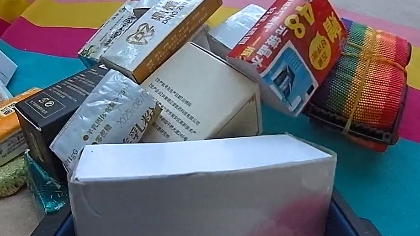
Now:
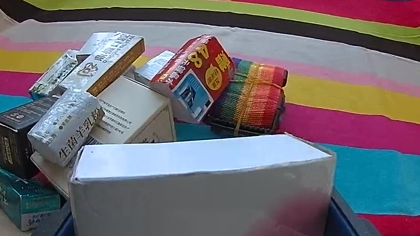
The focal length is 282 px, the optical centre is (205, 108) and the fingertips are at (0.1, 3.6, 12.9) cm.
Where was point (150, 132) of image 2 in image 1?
[226, 130]
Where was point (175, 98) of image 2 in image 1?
[265, 85]
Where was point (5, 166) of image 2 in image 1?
[38, 161]
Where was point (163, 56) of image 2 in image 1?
[249, 12]
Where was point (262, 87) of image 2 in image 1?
[381, 67]
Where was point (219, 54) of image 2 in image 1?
[328, 17]
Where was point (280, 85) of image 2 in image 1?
[403, 66]
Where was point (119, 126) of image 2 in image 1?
[182, 127]
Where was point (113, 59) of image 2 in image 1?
[176, 17]
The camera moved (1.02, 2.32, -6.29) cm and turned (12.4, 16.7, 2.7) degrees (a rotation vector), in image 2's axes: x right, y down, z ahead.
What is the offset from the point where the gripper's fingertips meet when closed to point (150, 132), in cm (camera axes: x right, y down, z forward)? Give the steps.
Match in image 1: (226, 130)
Lens distortion: small
With the camera's turn undone = (226, 130) rotated by (-12.4, -16.7, -2.7) degrees = (144, 196)
Parallax in y = 196 - 132 = 64 px
Pixels from centre = 196 - 108 = 88 px
Depth = (focal length * move down - pixels from centre * move ahead) / parallax = (282 * 2.32 - 88 * (-6.29)) / 64 = (654.24 - (-553.52)) / 64 = 1207.76 / 64 = 18.9 cm
Right of the camera = (x - centre x) * depth / focal length = (150 - 205) * 18.9 / 282 = -3.7 cm
Down from the camera = (y - centre y) * depth / focal length = (132 - 108) * 18.9 / 282 = 1.6 cm
From the fingertips = (right, down, depth) - fingertips = (-3.7, 1.6, 18.9) - (0.1, 3.6, 12.9) = (-3.8, -2.0, 6.0) cm
Would the fingertips close on that exact spot? no
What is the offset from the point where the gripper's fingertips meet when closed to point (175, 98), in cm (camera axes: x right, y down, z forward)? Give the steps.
Match in image 1: (265, 85)
Lens distortion: small
With the camera's turn undone = (265, 85) rotated by (-12.4, -16.7, -2.7) degrees = (182, 146)
Parallax in y = 146 - 98 = 48 px
Pixels from centre = 146 - 108 = 38 px
Depth = (focal length * move down - pixels from centre * move ahead) / parallax = (282 * 2.32 - 38 * (-6.29)) / 48 = (654.24 - (-239.02)) / 48 = 893.26 / 48 = 18.6 cm
Right of the camera = (x - centre x) * depth / focal length = (175 - 205) * 18.6 / 282 = -2.0 cm
Down from the camera = (y - centre y) * depth / focal length = (98 - 108) * 18.6 / 282 = -0.7 cm
From the fingertips = (right, down, depth) - fingertips = (-2.0, -0.7, 18.6) - (0.1, 3.6, 12.9) = (-2.1, -4.3, 5.7) cm
Would the fingertips close on that exact spot? no
